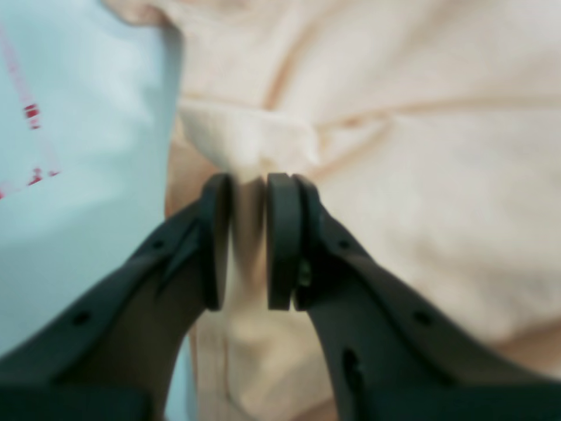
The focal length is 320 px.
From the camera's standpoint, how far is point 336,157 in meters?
0.15

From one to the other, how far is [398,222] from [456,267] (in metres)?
0.03

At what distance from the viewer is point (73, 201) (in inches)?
7.37

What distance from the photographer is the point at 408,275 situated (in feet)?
0.50

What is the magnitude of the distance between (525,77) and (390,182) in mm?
71

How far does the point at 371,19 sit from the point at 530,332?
157mm

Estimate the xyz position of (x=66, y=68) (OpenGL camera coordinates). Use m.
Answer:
(-0.123, 0.082, -0.174)

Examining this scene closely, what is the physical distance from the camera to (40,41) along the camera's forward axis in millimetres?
174

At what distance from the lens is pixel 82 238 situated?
0.624ft

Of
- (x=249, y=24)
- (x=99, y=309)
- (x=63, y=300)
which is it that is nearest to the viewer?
(x=99, y=309)

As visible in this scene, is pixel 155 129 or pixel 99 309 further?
pixel 155 129

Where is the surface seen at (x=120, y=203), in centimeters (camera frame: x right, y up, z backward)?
(-9.5, 0.4, -18.1)

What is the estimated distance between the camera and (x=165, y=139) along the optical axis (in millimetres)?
170

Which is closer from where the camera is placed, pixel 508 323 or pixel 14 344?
pixel 508 323

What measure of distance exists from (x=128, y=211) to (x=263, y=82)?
0.352 feet

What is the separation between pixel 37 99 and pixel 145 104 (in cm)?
7.5

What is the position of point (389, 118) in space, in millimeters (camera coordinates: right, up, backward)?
(49, 41, -148)

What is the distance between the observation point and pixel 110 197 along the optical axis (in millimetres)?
182

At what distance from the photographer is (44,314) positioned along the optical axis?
20.6 cm

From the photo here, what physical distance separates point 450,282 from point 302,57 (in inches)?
4.84

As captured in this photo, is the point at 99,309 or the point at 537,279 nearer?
the point at 99,309

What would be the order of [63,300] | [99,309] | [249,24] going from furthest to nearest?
[63,300] → [249,24] → [99,309]

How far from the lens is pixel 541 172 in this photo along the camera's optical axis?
147mm
